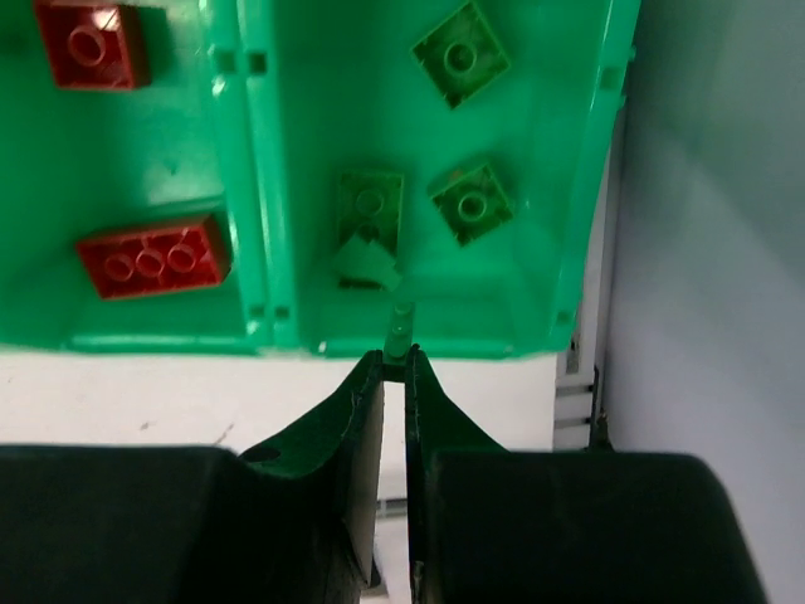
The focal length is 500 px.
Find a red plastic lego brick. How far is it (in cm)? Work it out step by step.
Pixel: (177, 254)
Endpoints: (148, 225), (158, 292)
Apparent span = sqrt((158 - 148)^2 + (292 - 225)^2) = 68 px
True span ≈ 3.4 cm
Depth = focal length * true span / apparent span = 500 * 3.4 / 68 = 25.0 cm
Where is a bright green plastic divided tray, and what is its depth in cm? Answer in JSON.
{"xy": [274, 97], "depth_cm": 15.6}
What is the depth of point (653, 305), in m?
0.262
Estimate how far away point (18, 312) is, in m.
0.206
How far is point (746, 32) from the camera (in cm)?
17.0
